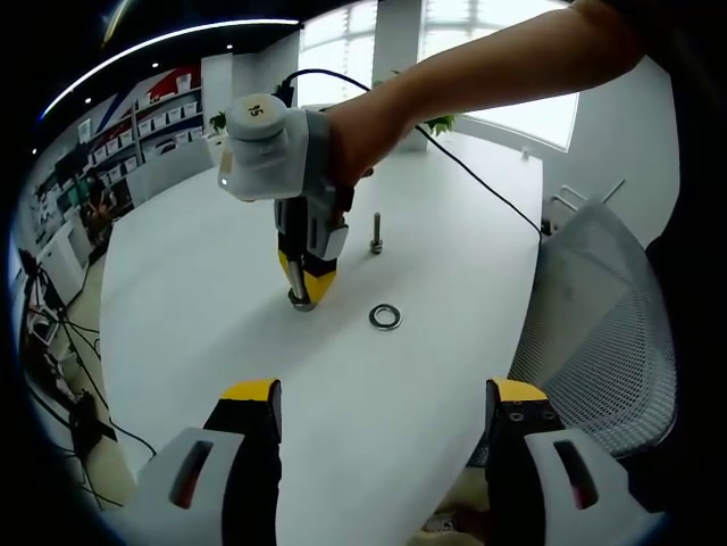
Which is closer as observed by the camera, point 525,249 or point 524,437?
point 524,437

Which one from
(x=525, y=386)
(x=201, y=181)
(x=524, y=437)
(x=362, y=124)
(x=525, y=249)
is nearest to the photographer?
(x=524, y=437)

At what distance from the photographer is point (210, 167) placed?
0.772 meters

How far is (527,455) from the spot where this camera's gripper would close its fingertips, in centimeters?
8.0

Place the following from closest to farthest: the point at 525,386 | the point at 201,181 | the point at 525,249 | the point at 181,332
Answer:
the point at 525,386 < the point at 181,332 < the point at 525,249 < the point at 201,181

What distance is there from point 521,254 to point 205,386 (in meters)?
0.504

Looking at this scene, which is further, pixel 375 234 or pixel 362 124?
pixel 375 234

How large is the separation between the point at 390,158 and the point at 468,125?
6.792ft

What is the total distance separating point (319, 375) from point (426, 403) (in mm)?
101

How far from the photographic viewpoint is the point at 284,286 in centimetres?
29.2

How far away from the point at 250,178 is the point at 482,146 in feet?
5.325

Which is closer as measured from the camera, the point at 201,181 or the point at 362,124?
the point at 362,124

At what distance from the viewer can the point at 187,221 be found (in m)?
0.429

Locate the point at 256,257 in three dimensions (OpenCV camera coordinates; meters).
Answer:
(-0.183, -0.032, 0.333)

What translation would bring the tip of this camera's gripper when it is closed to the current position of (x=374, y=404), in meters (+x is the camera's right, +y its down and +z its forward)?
(-0.005, 0.050, 0.074)

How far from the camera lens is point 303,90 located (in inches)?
116.35

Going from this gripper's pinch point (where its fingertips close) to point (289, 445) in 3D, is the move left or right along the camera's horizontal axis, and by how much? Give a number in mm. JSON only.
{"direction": "left", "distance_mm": 75}

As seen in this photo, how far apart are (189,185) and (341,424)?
924 millimetres

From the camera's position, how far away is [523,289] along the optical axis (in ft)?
1.019

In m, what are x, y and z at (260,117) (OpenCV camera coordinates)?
(-0.064, -0.089, 0.100)

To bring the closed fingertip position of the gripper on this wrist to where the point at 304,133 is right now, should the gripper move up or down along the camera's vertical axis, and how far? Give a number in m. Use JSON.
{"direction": "up", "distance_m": 0.153}

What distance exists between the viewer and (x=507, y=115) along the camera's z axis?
1865 millimetres

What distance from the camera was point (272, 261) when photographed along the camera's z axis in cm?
32.8

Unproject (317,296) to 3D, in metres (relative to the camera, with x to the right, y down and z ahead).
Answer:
(-0.060, 0.018, 0.240)

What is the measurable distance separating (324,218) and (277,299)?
0.140 metres

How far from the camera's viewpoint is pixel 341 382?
0.204 m

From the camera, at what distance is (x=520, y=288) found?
12.27 inches
